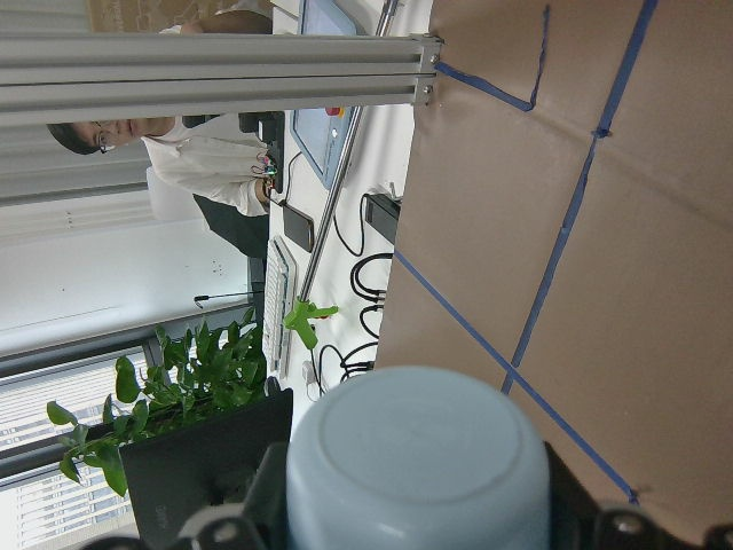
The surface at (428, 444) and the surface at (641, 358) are 35.8 cm apart.
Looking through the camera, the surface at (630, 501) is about 44.3 cm away.
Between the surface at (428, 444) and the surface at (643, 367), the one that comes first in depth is the surface at (428, 444).
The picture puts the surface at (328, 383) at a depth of 121.9 cm.
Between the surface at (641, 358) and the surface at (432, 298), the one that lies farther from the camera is the surface at (432, 298).
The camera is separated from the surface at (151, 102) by 43.1 cm.
